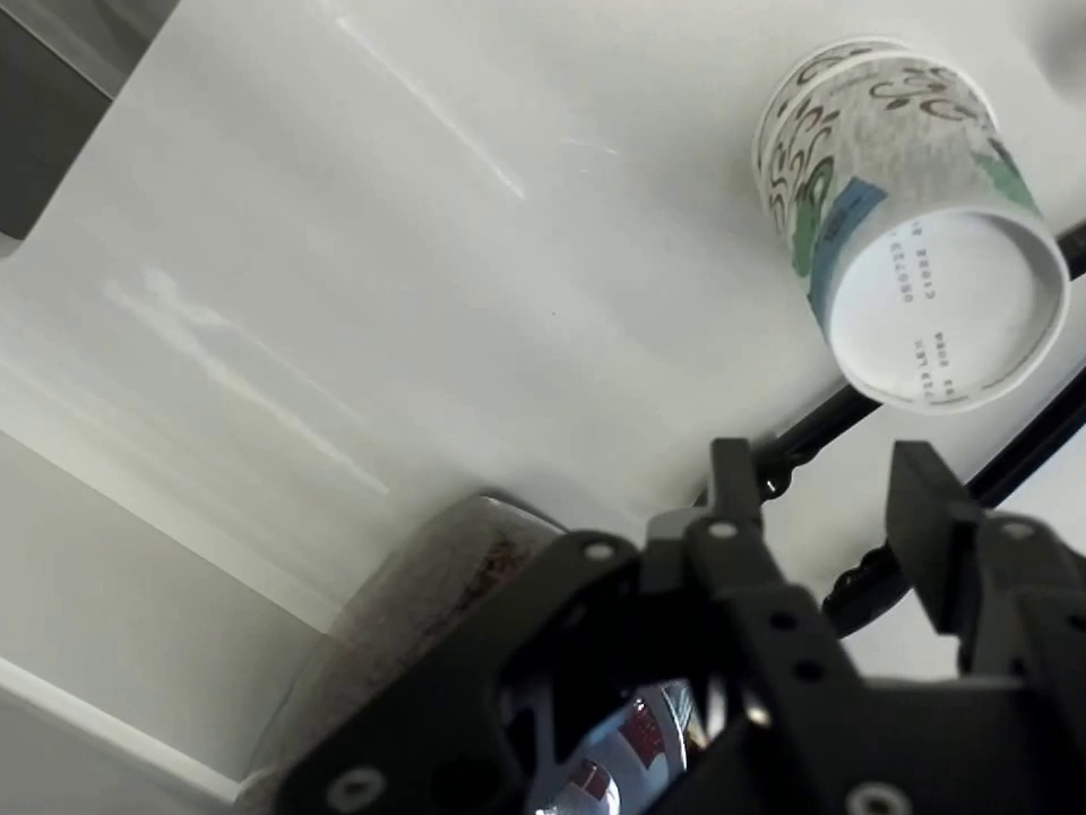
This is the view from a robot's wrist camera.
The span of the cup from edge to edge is sixty-five millimetres.
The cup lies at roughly two hundred sixteen millimetres from the camera.
